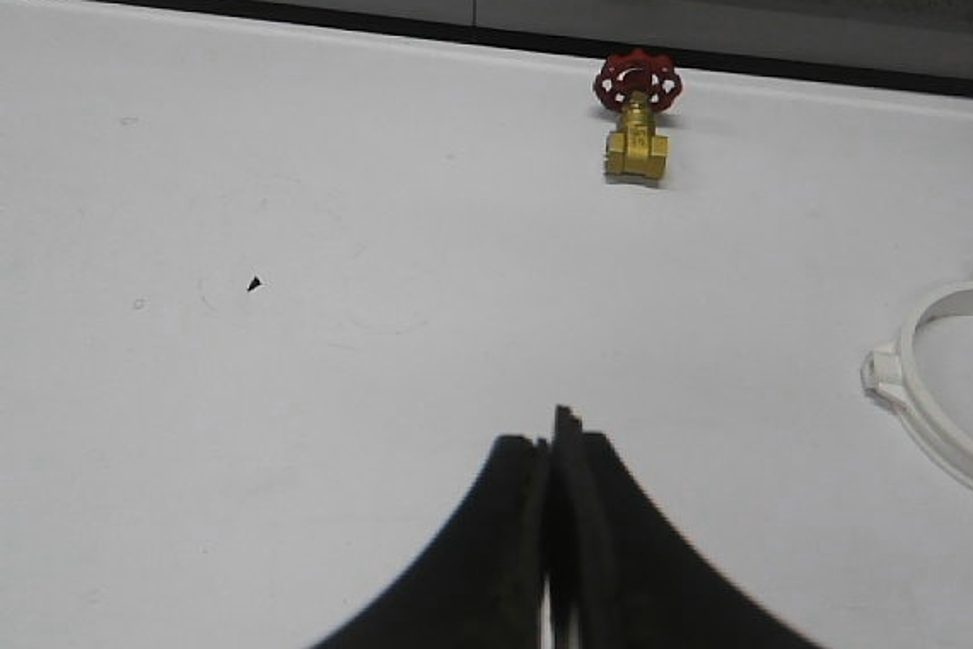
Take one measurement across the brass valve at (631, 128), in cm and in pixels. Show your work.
Physical size ≈ 7.2 cm
Opposite edges: (626, 173), (641, 51)
Size in the image = √((641 − 626)² + (173 − 51)²) = 123 px
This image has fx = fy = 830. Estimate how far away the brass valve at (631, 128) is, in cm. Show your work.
Depth = focal length × physical size ÷ size in the image = 830 × 7.2 ÷ 123 = 48.6 cm
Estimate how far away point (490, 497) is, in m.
0.10
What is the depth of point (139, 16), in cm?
54.1
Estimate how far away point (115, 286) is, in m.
0.40
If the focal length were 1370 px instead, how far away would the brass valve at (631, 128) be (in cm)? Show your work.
Depth = focal length × physical size ÷ size in the image = 1370 × 7.2 ÷ 123 = 80.2 cm
